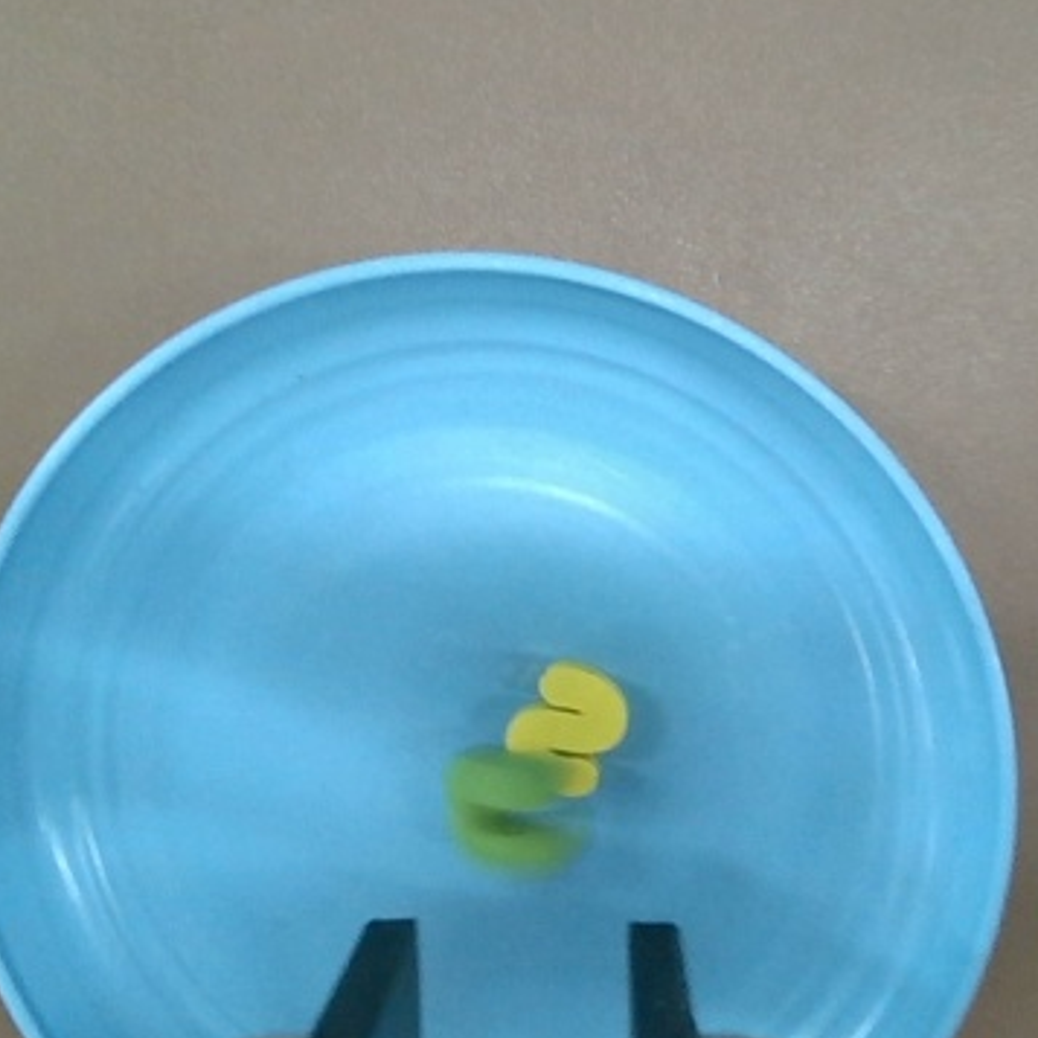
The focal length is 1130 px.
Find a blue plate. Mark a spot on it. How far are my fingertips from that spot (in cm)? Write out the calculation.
Where the fingertips would meet: pixel (519, 985), depth ≈ 16.4 cm
Blue plate: pixel (286, 577), depth ≈ 21.7 cm
Ahead = object depth - fingertip depth = 21.7 - 16.4 = 5.3 cm
Right of the fingertips ≈ -4.8 cm
Down from the fingertips ≈ -5.9 cm
Straight-line distance = √(ahead² + right² + down²) = √(5.3² + (-4.8)² + (-5.9)²) = 9.3 cm
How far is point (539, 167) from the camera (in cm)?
21.4
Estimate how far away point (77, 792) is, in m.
0.218
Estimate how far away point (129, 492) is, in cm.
20.7
